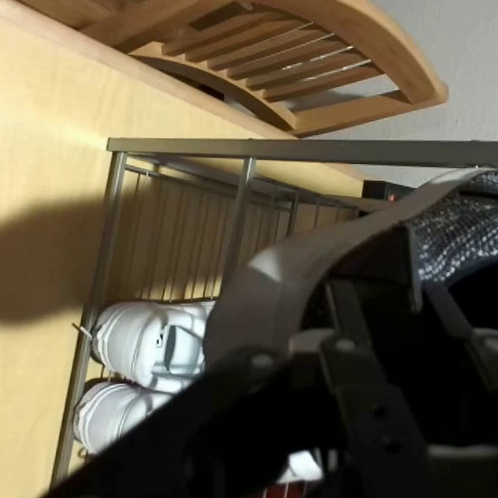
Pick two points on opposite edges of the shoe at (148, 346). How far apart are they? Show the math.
Physical size ≈ 9.0 cm
Edge pixels: (141, 385), (156, 303)
Size in the image = sqrt((156 - 141)^2 + (385 - 303)^2) = 83 px
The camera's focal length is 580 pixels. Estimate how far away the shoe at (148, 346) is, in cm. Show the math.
Depth = focal length * physical size / size in the image = 580 * 9.0 / 83 = 62.9 cm
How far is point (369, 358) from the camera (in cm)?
12.1
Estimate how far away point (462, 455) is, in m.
0.096
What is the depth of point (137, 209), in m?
0.673
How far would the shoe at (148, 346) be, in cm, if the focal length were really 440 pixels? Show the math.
Depth = focal length * physical size / size in the image = 440 * 9.0 / 83 = 47.7 cm
